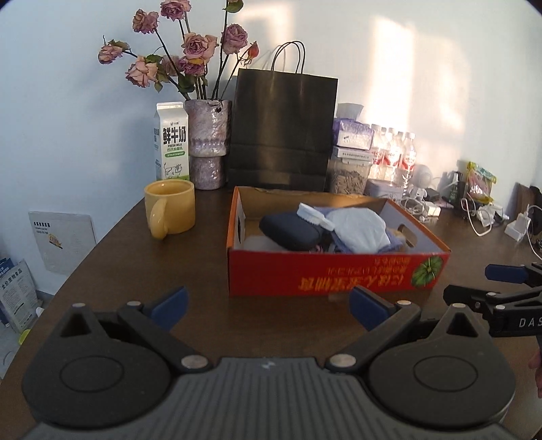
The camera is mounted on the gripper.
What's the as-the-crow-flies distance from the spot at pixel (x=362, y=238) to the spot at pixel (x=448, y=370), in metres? roughly 0.324m
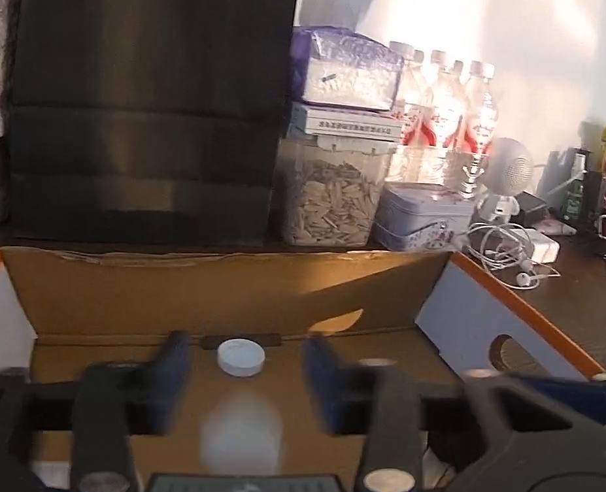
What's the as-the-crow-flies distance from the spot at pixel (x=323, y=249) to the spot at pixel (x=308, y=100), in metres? roughly 0.160m
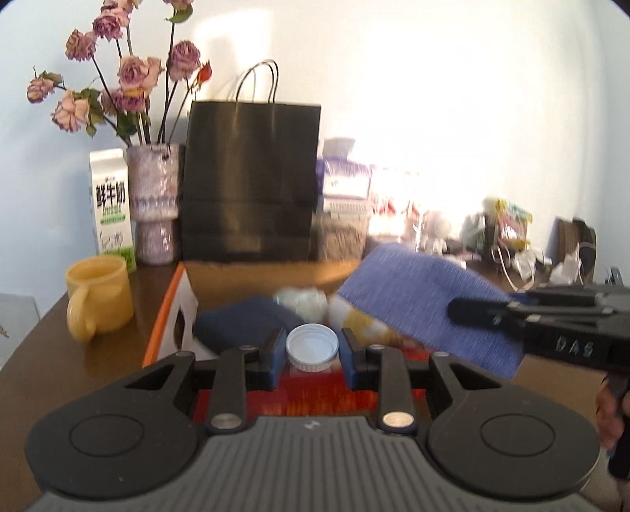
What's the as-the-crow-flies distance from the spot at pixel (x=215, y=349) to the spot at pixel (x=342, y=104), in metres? roughly 0.617m
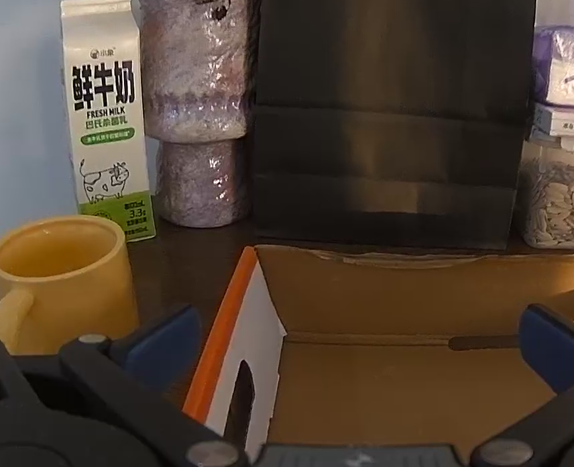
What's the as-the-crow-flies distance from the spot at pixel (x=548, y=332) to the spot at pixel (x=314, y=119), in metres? roughly 0.371m
